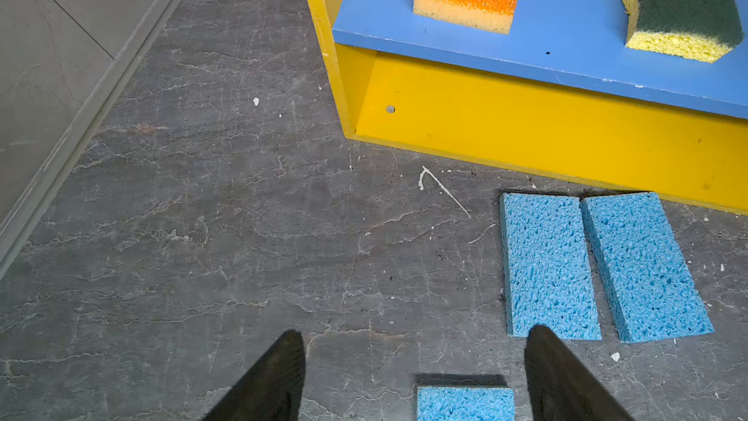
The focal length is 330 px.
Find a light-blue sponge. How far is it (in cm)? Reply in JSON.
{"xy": [548, 272], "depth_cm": 29.2}
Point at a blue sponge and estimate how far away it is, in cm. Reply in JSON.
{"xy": [654, 300], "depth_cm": 28.5}
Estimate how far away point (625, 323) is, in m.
0.277
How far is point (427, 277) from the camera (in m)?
0.299
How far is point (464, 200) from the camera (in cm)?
33.2
